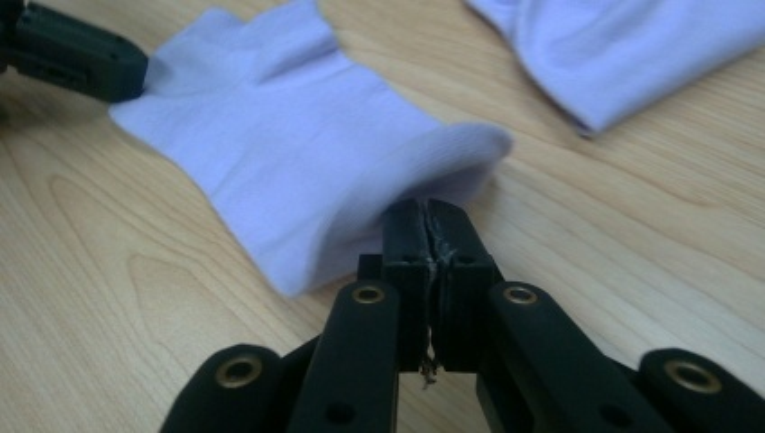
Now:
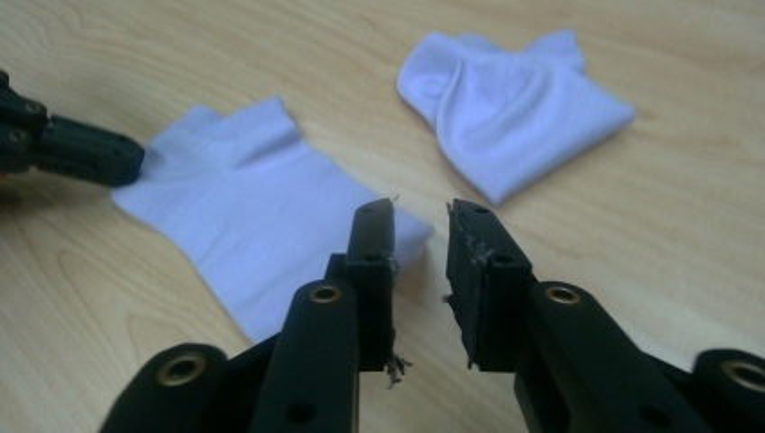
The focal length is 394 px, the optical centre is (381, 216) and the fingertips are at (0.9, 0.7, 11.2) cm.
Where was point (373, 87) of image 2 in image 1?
out of view
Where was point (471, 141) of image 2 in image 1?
[559, 57]
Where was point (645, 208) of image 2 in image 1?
out of view
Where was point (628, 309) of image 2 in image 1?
out of view
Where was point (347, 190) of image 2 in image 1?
[396, 114]
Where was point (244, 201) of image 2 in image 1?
[268, 124]
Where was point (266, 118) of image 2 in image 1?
[295, 24]
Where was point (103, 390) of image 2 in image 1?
[100, 340]
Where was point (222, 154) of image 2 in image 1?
[242, 66]
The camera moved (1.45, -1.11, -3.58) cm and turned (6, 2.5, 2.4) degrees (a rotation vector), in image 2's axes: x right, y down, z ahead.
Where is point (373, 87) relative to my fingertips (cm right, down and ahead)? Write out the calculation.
Match in image 1: out of view, so can't triangulate
Depth: about 23.0 cm
Right of the camera = (x - centre x) * depth / focal length = (373 - 381) * 23.0 / 394 = -0.5 cm
Down from the camera = (y - centre y) * depth / focal length = (87 - 216) * 23.0 / 394 = -7.5 cm
From the fingertips = (right, down, depth) - fingertips = (-0.5, -7.5, 23.0) - (0.9, 0.7, 11.2) = (-1.4, -8.2, 11.8) cm
Would closing now pinch that exact spot? no
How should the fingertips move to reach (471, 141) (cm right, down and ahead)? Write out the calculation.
Match in image 1: (559, 57)
Lens distortion: small
With the camera's turn undone = (559, 57) rotated by (-6, -2.5, -2.4) degrees = (527, 99)
Parallax in x = 527 - 471 = 56 px
Pixels from centre = 527 - 381 = 146 px
Depth = (focal length * move right - pixels from centre * move ahead) / parallax = (394 * 1.45 - 146 * (-3.58)) / 56 = (571.3 - (-522.68)) / 56 = 1093.98 / 56 = 19.5 cm
Right of the camera = (x - centre x) * depth / focal length = (471 - 381) * 19.5 / 394 = 4.5 cm
Down from the camera = (y - centre y) * depth / focal length = (141 - 216) * 19.5 / 394 = -3.7 cm
From the fingertips = (right, down, depth) - fingertips = (4.5, -3.7, 19.5) - (0.9, 0.7, 11.2) = (3.6, -4.4, 8.3) cm
Would closing now pinch that exact spot? no
